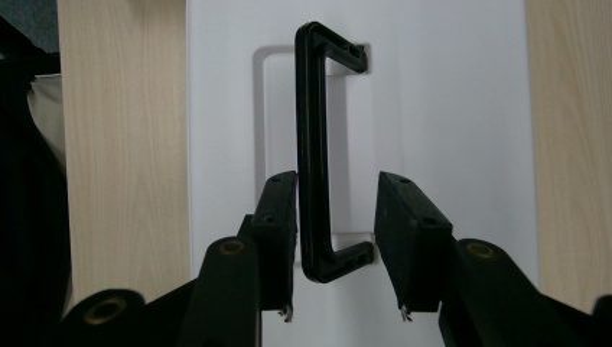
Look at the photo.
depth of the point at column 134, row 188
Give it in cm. ~29.8 cm
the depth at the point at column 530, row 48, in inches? ~12.1 in
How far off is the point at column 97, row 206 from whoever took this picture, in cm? ~29.7 cm
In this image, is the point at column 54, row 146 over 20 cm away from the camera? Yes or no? Yes
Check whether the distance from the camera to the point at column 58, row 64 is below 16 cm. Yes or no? No
